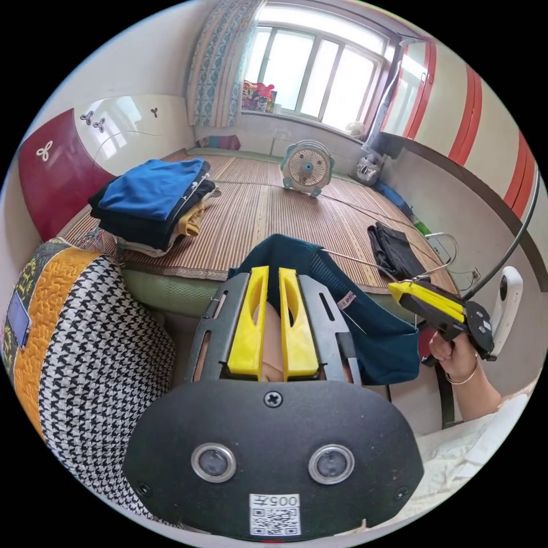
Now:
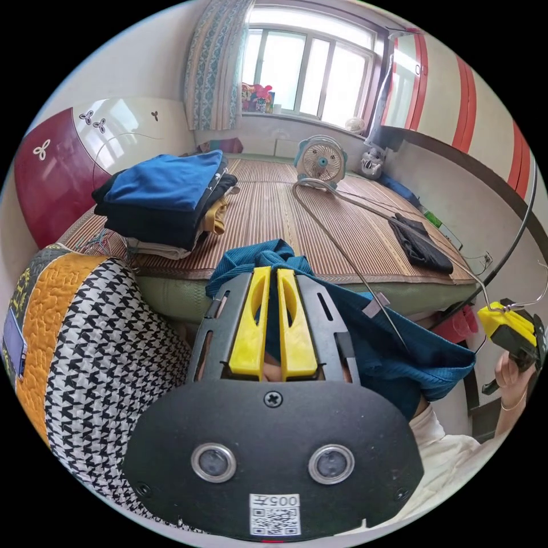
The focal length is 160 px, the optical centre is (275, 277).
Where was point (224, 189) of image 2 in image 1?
[199, 196]
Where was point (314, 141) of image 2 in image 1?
[302, 146]
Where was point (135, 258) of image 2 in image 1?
[122, 253]
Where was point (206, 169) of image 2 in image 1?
[184, 179]
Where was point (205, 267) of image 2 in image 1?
[177, 265]
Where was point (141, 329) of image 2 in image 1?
[122, 313]
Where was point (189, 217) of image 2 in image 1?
[163, 225]
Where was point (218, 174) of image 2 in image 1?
[195, 183]
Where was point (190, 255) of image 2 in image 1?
[167, 254]
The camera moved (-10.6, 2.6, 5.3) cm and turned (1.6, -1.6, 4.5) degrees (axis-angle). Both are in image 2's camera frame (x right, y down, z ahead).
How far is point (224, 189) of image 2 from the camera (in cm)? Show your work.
Match in image 1: (199, 196)
Lens distortion: too large to triangulate
Depth: about 42.3 cm
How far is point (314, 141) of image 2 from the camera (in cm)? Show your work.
Match in image 1: (302, 146)
Lens distortion: too large to triangulate
Depth: about 71.2 cm
